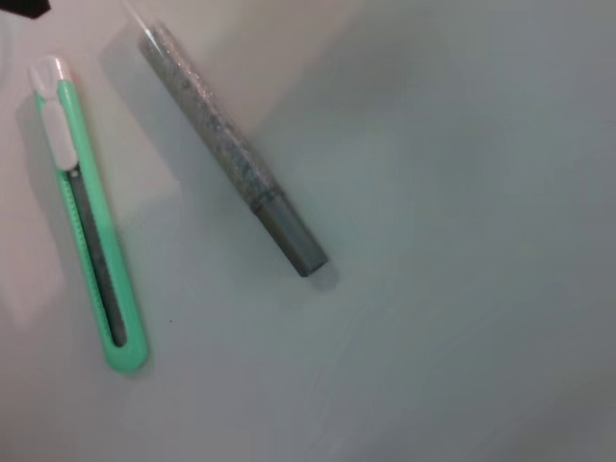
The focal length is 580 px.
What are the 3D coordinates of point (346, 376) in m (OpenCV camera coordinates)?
(0.016, 0.052, 0.213)

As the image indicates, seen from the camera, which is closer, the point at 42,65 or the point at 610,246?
the point at 610,246

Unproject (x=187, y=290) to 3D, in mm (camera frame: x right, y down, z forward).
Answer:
(-44, 22, 227)

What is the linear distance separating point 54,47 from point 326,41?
0.376 feet

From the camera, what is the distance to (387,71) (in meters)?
0.220

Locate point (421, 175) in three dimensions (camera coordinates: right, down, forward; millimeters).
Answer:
(44, -21, 214)

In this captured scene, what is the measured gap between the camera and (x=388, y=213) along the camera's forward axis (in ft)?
0.707

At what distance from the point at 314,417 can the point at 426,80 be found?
0.427 ft

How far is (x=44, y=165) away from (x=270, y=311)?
0.369ft

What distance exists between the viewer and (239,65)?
0.231 m

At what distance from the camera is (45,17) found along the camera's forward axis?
0.816 feet

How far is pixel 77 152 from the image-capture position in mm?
229

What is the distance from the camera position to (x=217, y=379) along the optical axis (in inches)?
8.72

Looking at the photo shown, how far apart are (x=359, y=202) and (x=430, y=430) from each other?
0.277 feet

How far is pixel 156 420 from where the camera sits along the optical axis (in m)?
0.224

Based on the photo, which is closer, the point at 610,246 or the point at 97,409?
the point at 610,246

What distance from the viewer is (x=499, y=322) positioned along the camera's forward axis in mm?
205

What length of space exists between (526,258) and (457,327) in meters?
0.034

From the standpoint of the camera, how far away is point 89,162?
230 mm

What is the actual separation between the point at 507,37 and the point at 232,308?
142 mm
